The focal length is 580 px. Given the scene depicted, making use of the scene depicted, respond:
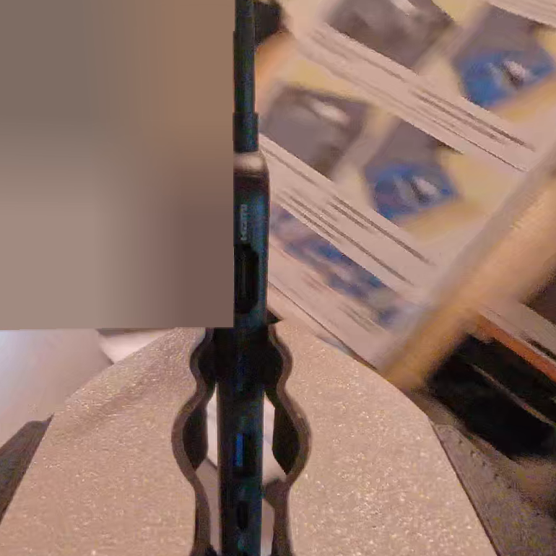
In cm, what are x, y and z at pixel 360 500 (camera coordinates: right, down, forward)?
(1.1, 3.2, 7.8)

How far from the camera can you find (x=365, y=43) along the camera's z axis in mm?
595

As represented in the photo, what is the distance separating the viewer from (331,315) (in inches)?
21.12

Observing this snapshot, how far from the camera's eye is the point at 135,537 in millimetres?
70

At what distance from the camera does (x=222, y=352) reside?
12.6 cm

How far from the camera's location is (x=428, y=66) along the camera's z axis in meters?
0.56

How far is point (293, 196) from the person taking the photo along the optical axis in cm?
58.5

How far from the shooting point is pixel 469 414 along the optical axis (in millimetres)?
1861

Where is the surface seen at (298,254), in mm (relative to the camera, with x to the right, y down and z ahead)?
(17, -16, 566)

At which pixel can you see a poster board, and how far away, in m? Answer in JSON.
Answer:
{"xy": [487, 62], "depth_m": 0.541}

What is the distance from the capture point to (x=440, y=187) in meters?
0.53

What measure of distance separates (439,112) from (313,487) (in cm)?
51.4

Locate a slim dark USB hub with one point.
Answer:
(250, 257)
